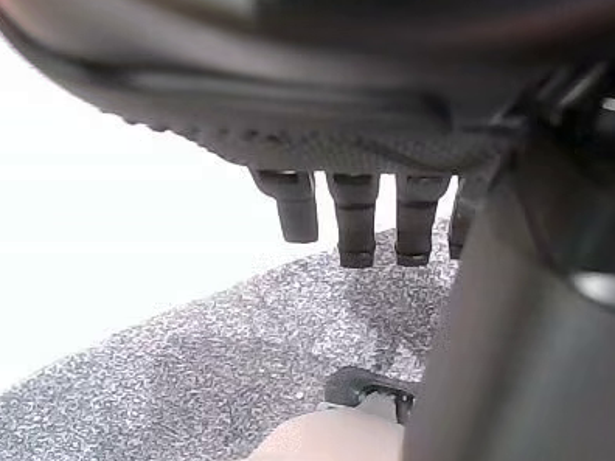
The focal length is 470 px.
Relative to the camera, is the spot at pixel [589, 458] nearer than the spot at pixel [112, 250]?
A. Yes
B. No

A

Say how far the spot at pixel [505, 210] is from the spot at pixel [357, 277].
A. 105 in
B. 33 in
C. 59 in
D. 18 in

D

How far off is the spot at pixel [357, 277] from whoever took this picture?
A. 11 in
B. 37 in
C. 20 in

C

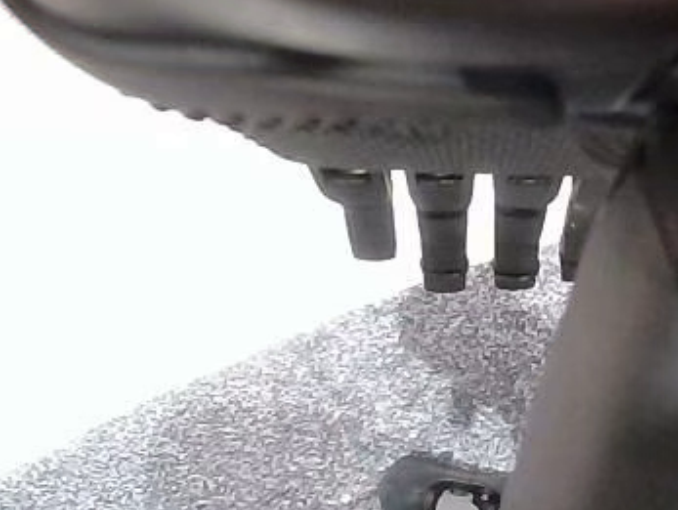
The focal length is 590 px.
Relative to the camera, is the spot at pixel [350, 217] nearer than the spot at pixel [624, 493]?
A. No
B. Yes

A

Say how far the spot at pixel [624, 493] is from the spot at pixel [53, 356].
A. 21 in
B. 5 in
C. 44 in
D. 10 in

A

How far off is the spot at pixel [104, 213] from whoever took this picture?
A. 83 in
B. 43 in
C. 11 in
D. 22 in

D

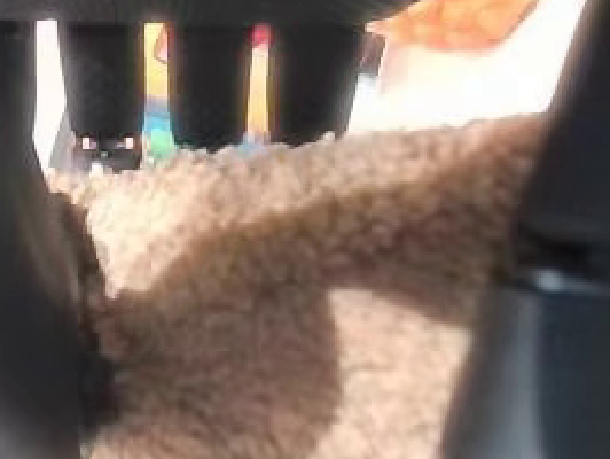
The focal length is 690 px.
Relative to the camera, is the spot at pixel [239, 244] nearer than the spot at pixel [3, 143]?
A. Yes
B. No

B

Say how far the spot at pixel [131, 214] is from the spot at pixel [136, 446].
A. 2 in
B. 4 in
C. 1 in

C

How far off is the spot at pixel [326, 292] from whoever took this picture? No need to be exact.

3 in

